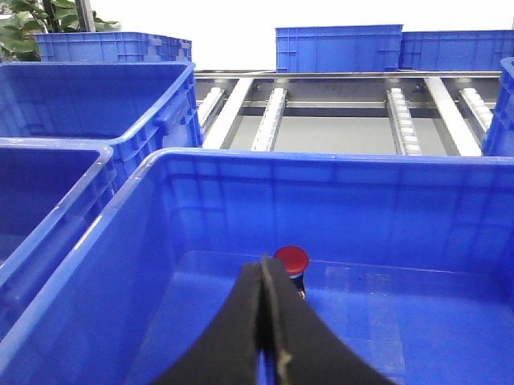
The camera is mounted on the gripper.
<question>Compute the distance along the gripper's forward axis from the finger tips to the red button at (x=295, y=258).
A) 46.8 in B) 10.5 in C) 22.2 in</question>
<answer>B</answer>
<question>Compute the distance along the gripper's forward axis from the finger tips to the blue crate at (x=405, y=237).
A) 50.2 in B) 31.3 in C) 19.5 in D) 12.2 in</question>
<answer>D</answer>
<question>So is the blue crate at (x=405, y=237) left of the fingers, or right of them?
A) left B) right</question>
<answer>B</answer>
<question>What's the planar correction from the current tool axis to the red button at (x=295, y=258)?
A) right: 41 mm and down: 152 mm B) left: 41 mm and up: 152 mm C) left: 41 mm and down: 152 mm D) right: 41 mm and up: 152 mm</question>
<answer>A</answer>
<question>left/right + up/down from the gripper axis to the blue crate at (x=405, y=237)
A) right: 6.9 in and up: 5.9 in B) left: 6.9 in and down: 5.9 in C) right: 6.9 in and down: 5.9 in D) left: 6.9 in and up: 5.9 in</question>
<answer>C</answer>
